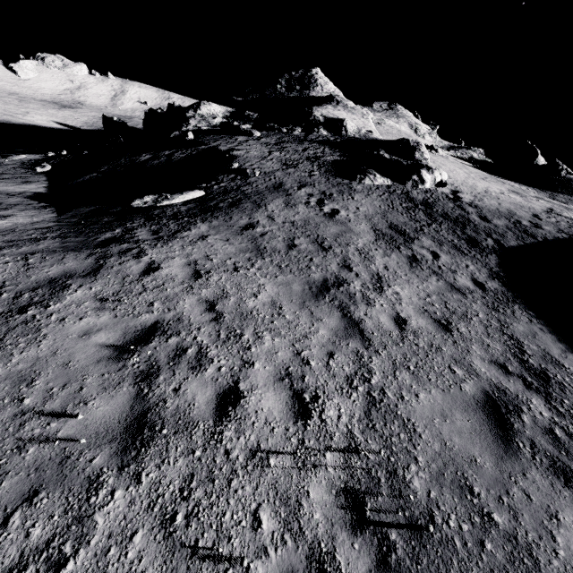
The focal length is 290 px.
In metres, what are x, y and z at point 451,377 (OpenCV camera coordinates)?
(2.93, 1.61, 5.08)

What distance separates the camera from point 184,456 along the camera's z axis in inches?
132

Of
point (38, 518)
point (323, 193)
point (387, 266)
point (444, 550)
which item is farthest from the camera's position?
point (323, 193)

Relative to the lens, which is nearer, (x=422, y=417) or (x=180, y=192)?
(x=422, y=417)

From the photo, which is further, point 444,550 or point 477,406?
point 477,406

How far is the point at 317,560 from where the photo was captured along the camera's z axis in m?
2.79

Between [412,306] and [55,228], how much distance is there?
34.1 ft

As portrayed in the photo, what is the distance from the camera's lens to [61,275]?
19.8 ft

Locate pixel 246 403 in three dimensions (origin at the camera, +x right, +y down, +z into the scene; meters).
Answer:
(-0.56, 1.66, 4.06)

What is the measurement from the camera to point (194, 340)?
196 inches

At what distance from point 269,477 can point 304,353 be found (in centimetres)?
213

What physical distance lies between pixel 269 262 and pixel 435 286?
473 centimetres

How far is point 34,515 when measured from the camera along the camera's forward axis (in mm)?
2725

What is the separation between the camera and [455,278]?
874 cm

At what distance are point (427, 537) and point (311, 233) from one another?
27.8 ft

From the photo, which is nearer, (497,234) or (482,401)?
(482,401)

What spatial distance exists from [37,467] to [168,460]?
1331mm

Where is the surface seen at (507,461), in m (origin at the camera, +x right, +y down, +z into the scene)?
(2.95, 2.34, 3.83)

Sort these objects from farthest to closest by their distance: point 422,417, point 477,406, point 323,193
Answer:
point 323,193 > point 477,406 > point 422,417

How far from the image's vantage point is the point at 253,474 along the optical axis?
3320mm

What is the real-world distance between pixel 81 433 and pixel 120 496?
3.11 ft

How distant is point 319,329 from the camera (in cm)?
575

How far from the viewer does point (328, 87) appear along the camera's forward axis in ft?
138
